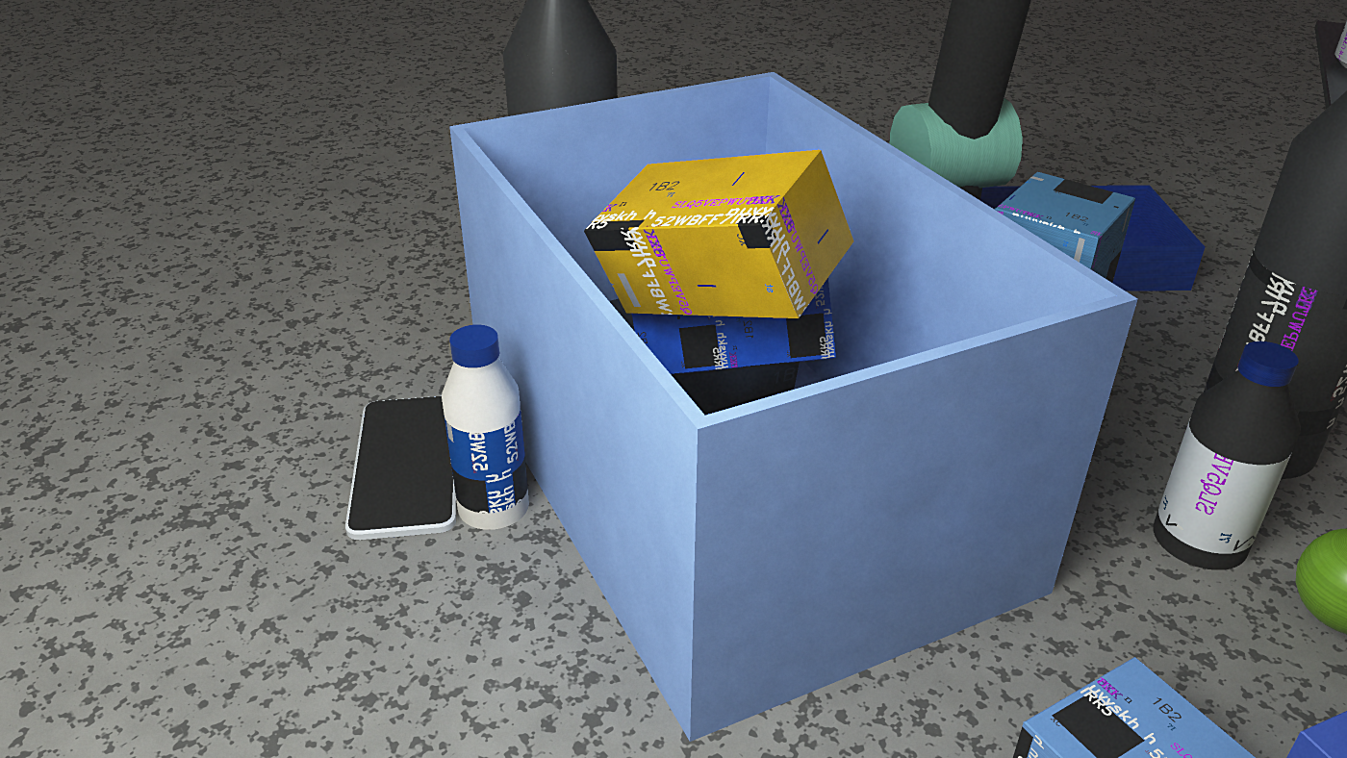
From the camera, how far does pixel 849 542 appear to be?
57.6 centimetres

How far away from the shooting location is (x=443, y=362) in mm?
913

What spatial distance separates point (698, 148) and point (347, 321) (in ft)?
1.15

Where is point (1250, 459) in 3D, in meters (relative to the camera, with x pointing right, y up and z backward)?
(0.352, -0.049, -0.668)

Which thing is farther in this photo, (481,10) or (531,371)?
(481,10)

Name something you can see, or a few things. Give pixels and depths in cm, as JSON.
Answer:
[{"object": "phone", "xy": [401, 471], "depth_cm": 78.4}, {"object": "box", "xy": [724, 236], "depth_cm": 61.0}]

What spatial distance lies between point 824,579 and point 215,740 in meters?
0.35

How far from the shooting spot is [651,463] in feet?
1.80

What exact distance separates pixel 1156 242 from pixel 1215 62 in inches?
24.47

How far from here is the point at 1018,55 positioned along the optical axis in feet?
5.09

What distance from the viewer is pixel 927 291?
0.73 m

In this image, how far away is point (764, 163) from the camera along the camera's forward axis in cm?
64.5

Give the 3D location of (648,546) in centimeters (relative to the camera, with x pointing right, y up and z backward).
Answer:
(-1.4, -9.0, -59.0)

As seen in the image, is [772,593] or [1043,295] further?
[1043,295]

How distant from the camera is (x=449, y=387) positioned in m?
0.70

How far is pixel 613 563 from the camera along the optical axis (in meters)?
0.66

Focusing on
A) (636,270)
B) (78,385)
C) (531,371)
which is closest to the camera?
(636,270)

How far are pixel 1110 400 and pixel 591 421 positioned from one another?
1.533 ft
